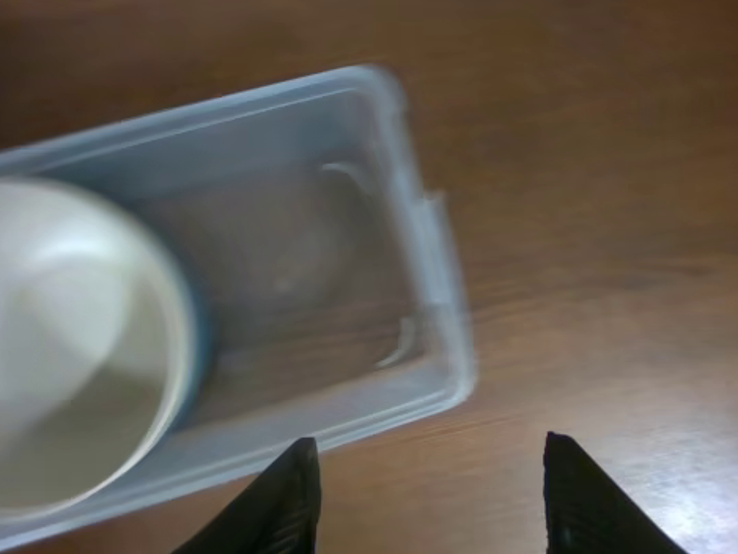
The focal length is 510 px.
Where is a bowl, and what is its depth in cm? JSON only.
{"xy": [62, 351], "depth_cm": 31.3}
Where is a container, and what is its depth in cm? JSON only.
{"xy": [263, 175], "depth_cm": 35.6}
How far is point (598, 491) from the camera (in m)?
0.071
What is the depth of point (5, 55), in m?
0.347
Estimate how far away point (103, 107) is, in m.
0.351
